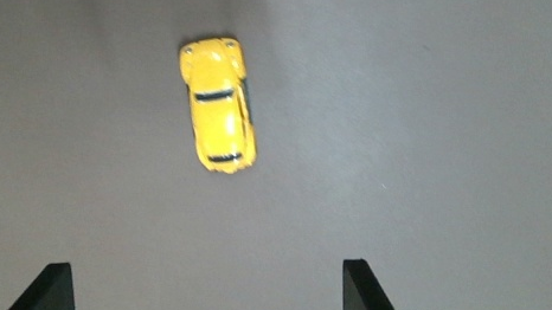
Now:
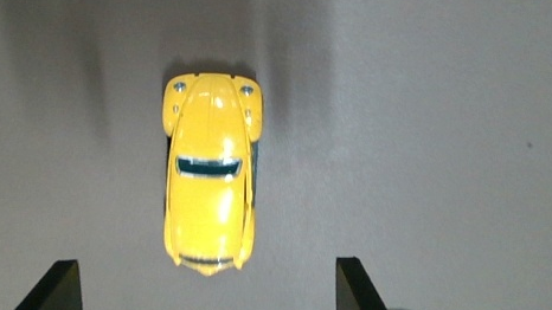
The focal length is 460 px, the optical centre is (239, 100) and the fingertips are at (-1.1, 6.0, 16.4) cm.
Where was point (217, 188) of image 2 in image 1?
[222, 107]
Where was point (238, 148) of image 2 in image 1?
[231, 81]
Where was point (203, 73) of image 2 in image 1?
[201, 40]
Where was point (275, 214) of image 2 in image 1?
[267, 127]
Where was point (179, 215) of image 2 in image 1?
[203, 129]
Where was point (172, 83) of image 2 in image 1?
[183, 49]
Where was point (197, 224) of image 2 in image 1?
[215, 132]
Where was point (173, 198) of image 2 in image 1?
[197, 118]
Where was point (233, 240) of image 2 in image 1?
[240, 140]
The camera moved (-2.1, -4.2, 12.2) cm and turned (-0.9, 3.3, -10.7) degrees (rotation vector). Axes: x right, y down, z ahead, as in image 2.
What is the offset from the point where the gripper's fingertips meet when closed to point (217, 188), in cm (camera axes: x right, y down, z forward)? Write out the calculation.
Same point in image 1: (222, 107)
Lens distortion: small
With the camera's turn undone = (222, 107) rotated by (0.9, -3.3, 10.7) degrees = (195, 94)
Disparity in y = 94 - 188 = -94 px
Pixels from centre = 94 - 100 = -6 px
Depth = (focal length * move down - pixels from centre * move ahead) / disparity = (460 * (-4.2) - (-6) * 12.2) / (-94) = (-1932 - (-73.2)) / (-94) = -1858.8 / (-94) = 19.8 cm
Right of the camera = (x - centre x) * depth / focal length = (217 - 239) * 19.8 / 460 = -0.9 cm
Down from the camera = (y - centre y) * depth / focal length = (188 - 100) * 19.8 / 460 = 3.8 cm
Offset = (right, down, depth) - fingertips = (-0.9, 3.8, 19.8) - (-1.1, 6.0, 16.4) = (0.2, -2.2, 3.4) cm
Is that point where the fingertips would close? no
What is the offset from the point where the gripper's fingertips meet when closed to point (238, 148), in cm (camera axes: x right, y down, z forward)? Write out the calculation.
Same point in image 1: (231, 81)
Lens distortion: small
With the camera's turn undone = (231, 81) rotated by (0.9, -3.3, 10.7) degrees = (209, 70)
Disparity in y = 70 - 148 = -78 px
Pixels from centre = 70 - 100 = -30 px
Depth = (focal length * move down - pixels from centre * move ahead) / disparity = (460 * (-4.2) - (-30) * 12.2) / (-78) = (-1932 - (-366)) / (-78) = -1566 / (-78) = 20.1 cm
Right of the camera = (x - centre x) * depth / focal length = (238 - 239) * 20.1 / 460 = 0.0 cm
Down from the camera = (y - centre y) * depth / focal length = (148 - 100) * 20.1 / 460 = 2.1 cm
Offset = (right, down, depth) - fingertips = (0.0, 2.1, 20.1) - (-1.1, 6.0, 16.4) = (1.1, -3.9, 3.7) cm
Is that point where the fingertips would close? no
